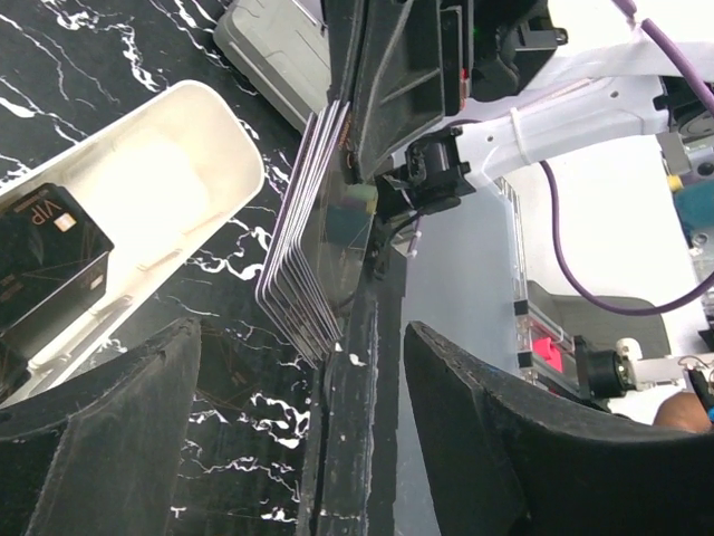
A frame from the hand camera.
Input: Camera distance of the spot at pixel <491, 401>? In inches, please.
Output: 3.3 inches
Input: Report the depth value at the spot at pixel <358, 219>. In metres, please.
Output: 0.207 metres
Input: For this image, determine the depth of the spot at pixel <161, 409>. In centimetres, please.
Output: 10.5 centimetres
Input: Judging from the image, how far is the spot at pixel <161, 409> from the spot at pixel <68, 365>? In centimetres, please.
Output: 18.5 centimetres
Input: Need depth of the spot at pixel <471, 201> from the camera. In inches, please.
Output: 38.0 inches
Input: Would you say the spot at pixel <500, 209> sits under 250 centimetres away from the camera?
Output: yes
